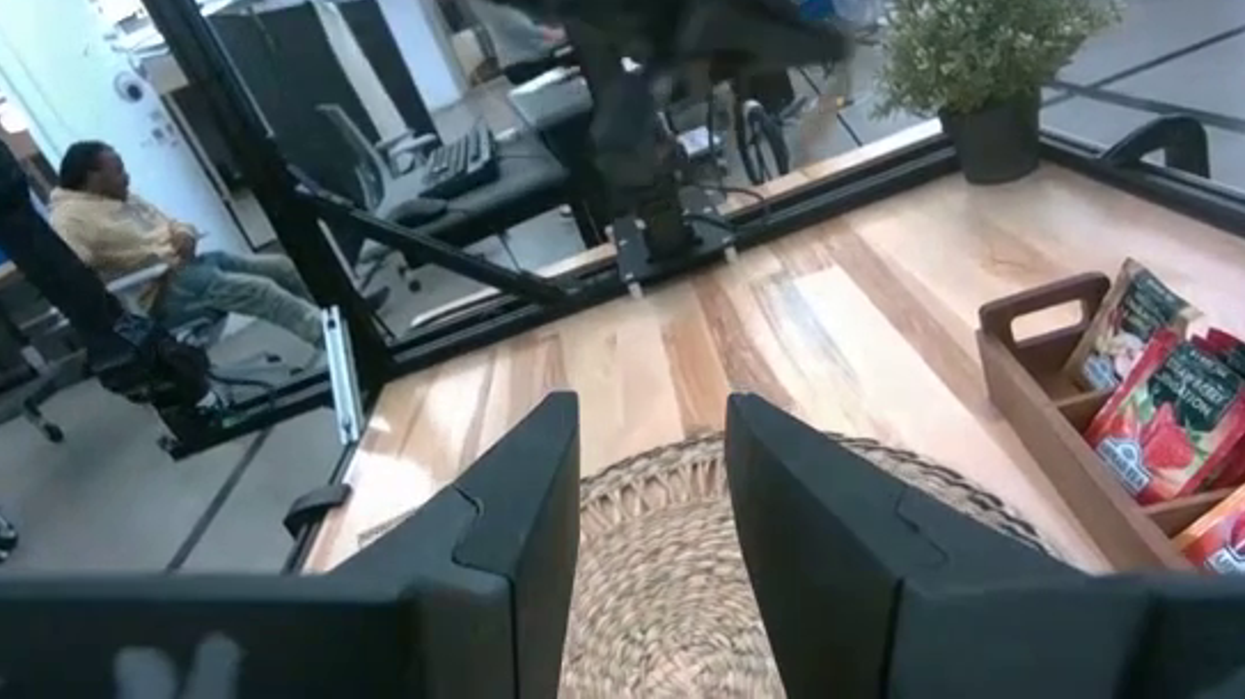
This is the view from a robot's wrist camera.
Tell me the width of the red strawberry tea sachet seen at column 1168, row 425 in the real world. [inches] Number only.
Answer: 2.3
Can you tell me which is farther away, the red strawberry tea sachet seen at column 1168, row 425 or the wooden tray seen at column 1046, row 409?
Answer: wooden tray
